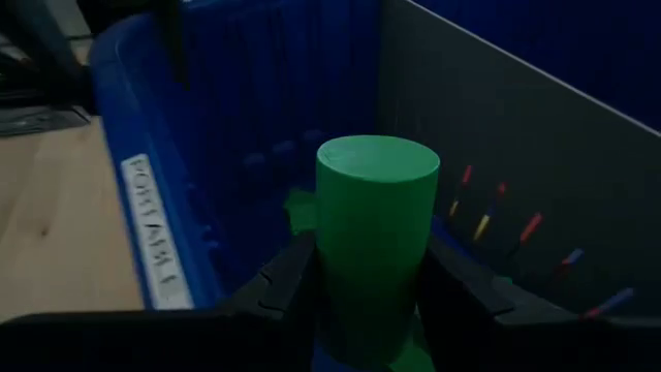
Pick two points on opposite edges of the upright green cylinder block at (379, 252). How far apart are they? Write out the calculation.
Actual size ≈ 2.8 cm
Edge pixels: (317, 251), (424, 253)
Size in the image = sqrt((424 - 317)^2 + (253 - 251)^2) = 107 px
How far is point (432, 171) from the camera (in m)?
0.078
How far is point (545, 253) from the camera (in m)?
0.213
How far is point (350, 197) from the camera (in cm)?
7.6
